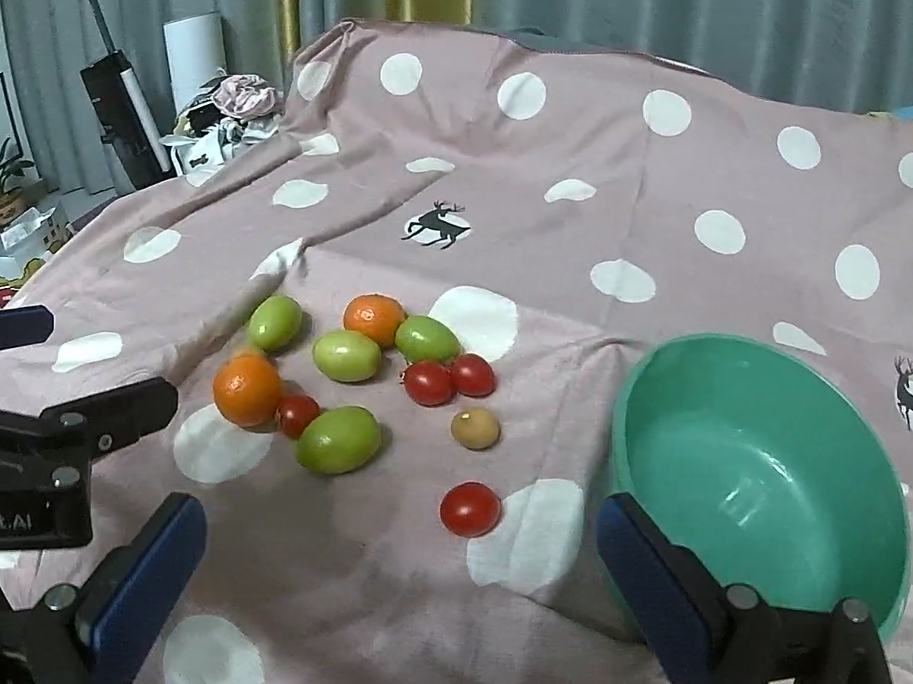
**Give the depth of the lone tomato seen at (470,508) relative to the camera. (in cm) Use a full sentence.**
Relative to the camera, the lone tomato seen at (470,508) sits at a depth of 23.0 centimetres.

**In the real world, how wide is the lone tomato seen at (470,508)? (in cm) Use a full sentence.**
The breadth of the lone tomato seen at (470,508) is about 3.1 centimetres.

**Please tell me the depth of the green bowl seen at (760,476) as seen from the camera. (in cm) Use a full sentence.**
Measured from the camera, the green bowl seen at (760,476) is 24.8 centimetres away.

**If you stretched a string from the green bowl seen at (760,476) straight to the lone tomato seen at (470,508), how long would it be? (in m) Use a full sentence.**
The vector from the green bowl seen at (760,476) to the lone tomato seen at (470,508) has a length of 0.213 metres.

